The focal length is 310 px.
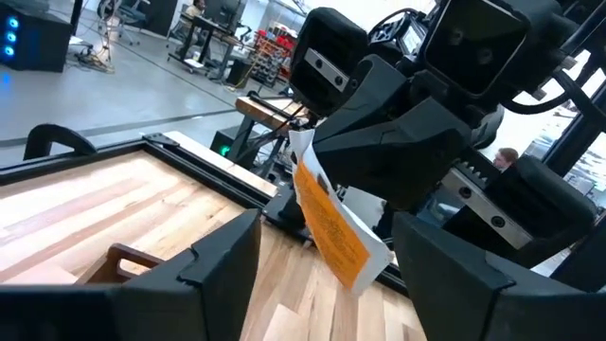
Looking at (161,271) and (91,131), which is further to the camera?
(91,131)

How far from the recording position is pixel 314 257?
2.025 ft

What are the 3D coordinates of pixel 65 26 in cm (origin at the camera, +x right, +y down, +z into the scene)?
(-232.2, -142.8, 294.6)

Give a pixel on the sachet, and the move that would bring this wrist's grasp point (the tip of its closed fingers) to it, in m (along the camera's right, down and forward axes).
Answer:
(333, 225), offset (0.000, 0.000, 0.003)

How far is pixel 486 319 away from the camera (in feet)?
0.203

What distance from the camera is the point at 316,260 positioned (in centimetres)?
61.4

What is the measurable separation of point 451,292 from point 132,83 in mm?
4451

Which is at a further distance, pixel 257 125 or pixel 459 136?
pixel 257 125

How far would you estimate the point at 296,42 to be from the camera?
20.9 centimetres

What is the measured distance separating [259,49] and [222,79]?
0.868m

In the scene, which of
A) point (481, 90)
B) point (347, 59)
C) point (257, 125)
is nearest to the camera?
point (481, 90)

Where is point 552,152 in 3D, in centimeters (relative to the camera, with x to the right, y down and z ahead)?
(40.8, -3.5, 50.0)

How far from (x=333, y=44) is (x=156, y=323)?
197 mm

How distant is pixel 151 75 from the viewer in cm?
451.6

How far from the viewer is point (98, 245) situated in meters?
0.402

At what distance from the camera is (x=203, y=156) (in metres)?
0.762

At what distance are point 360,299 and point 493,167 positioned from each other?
18.50 inches

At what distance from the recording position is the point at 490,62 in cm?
15.7
